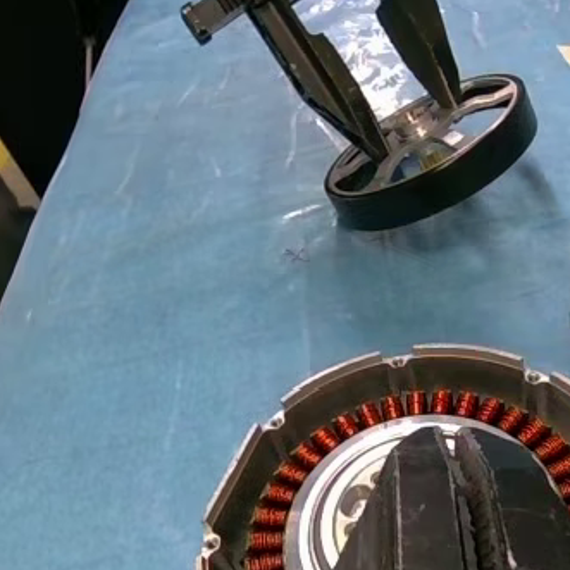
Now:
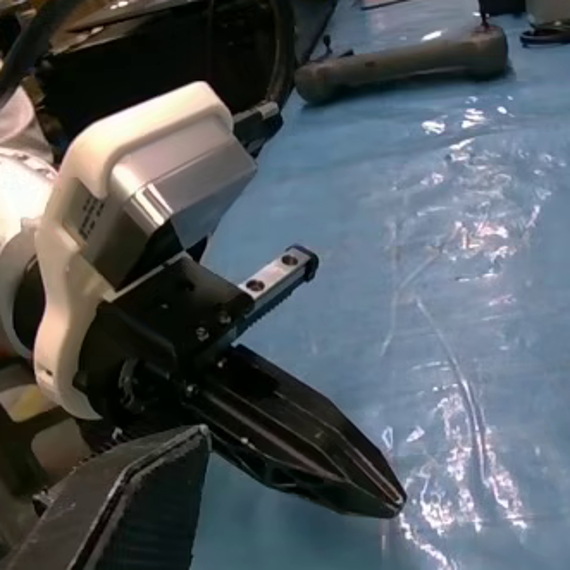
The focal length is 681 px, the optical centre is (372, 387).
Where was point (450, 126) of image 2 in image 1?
out of view
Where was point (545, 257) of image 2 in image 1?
hidden
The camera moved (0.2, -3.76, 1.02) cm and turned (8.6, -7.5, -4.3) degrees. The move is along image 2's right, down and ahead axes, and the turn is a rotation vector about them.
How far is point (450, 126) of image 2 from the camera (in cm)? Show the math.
Match in image 1: out of view, so can't triangulate
Depth by eye ≈ 51.8 cm
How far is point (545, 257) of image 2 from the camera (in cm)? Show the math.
Match in image 1: hidden, so can't triangulate
Depth by eye ≈ 34.1 cm
